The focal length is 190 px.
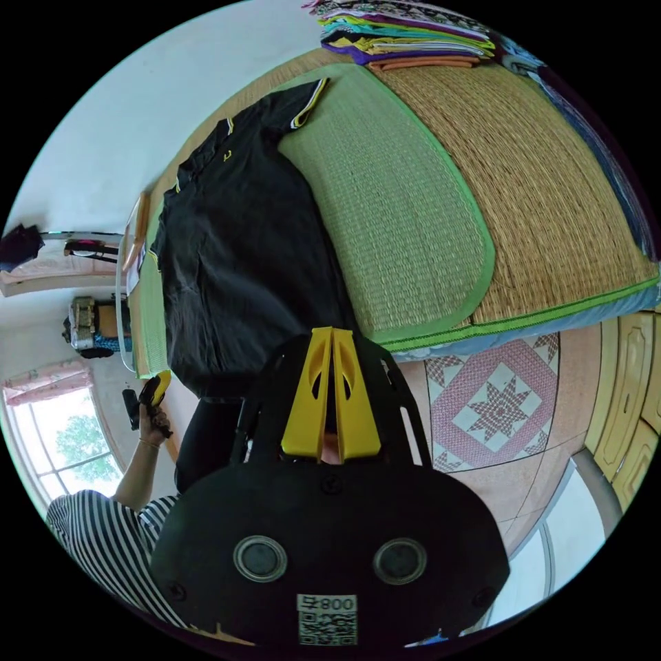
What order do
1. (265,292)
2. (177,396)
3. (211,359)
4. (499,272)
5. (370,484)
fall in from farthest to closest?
(177,396) → (211,359) → (265,292) → (499,272) → (370,484)

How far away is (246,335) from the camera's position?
35.2 centimetres

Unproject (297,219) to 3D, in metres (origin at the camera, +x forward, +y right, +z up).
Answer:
(0.286, -0.061, 0.195)

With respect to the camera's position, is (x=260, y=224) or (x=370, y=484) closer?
(x=370, y=484)

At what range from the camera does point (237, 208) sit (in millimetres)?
346

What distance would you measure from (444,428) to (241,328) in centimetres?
97.7

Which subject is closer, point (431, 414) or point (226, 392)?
point (226, 392)

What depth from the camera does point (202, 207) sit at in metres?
0.404

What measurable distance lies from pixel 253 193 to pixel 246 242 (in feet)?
0.390

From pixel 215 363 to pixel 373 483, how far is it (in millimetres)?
452

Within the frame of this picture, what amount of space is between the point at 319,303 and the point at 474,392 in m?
0.861

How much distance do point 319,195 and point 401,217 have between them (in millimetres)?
144

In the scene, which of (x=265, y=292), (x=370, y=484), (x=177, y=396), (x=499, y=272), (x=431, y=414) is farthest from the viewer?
(x=177, y=396)

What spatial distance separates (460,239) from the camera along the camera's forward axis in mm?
197

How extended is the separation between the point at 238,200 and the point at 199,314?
0.294 meters

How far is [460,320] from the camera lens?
20.8 centimetres

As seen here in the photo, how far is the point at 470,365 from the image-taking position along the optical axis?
0.727 meters

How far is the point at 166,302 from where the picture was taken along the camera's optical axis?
0.524m

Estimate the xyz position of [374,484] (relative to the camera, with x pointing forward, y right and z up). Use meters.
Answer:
(0.045, 0.012, -0.042)

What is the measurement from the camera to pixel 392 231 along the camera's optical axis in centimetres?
23.3

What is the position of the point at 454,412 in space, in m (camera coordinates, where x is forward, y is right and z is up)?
(0.772, 0.580, -0.366)

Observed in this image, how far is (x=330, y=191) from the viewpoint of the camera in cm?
26.3

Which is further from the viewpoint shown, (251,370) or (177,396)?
(177,396)
